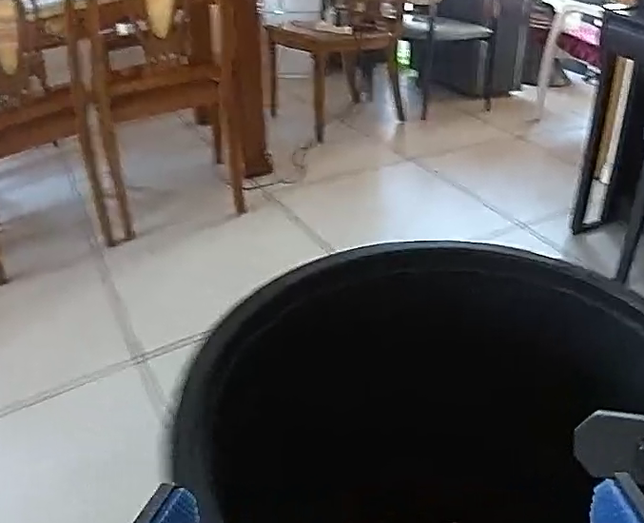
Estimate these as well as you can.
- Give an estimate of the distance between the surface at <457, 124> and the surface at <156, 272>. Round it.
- Around 1.7 m, point to point.
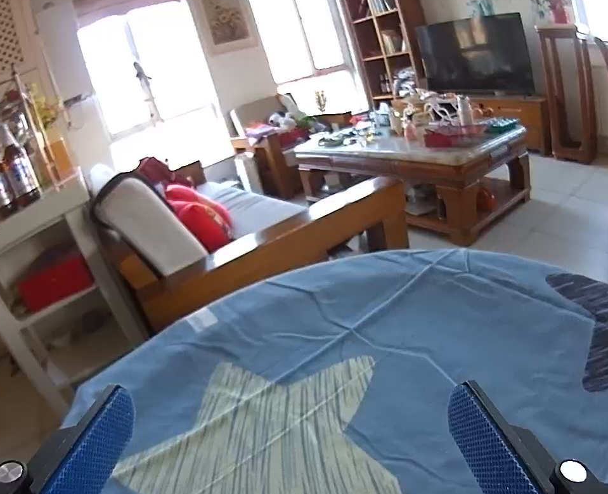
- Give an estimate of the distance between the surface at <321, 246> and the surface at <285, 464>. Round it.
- Around 0.9 m, point to point.
